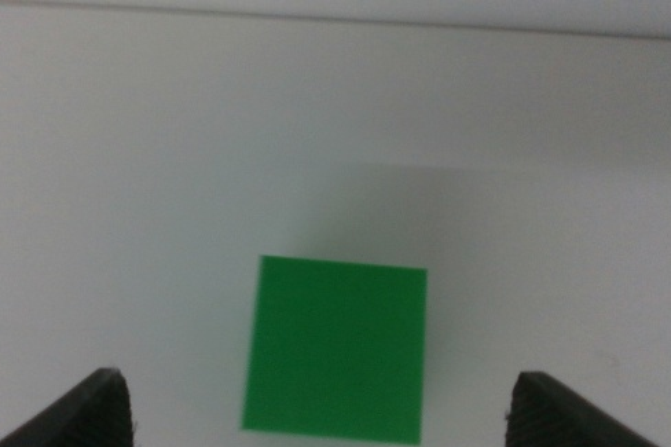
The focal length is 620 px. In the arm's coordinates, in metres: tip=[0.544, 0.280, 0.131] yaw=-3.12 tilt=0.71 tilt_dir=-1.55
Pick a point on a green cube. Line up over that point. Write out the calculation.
Green cube: at (337, 350)
Spot straight below the gripper: (307, 438)
Offset right in the image ≈ 0.009 m
Offset up in the image ≈ 0.025 m
Image right, in the arm's axes = (cos(yaw), sin(yaw)) = (cos(-3.12), sin(-3.12)) = (-1.000, -0.022)
Image up, in the arm's axes = (-sin(yaw), cos(yaw)) = (0.022, -1.000)
Move = offset right × image right + offset up × image up = 0.009 × (-1.000, -0.022) + 0.025 × (0.022, -1.000) = (-0.008, -0.025) m
Target = tip + move = (0.544, 0.280) + (-0.008, -0.025) = (0.536, 0.255) m
Length of the move = √((-0.008)² + (-0.025)²) = 0.026 m
Lined up already (within 0.02 m)? 0.026 ≥ 0.02, so no
